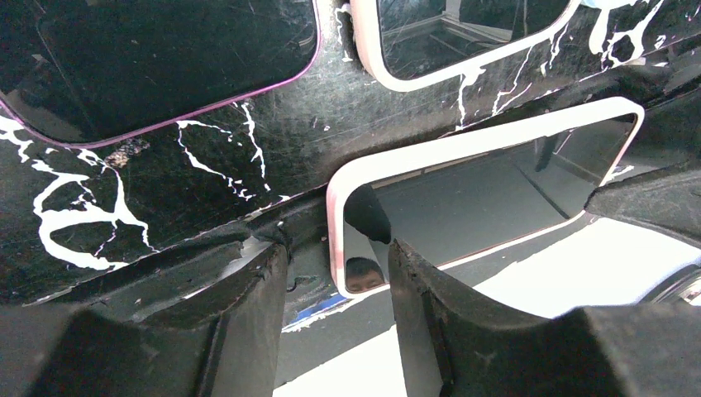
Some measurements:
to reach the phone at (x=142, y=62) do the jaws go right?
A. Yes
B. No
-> B. No
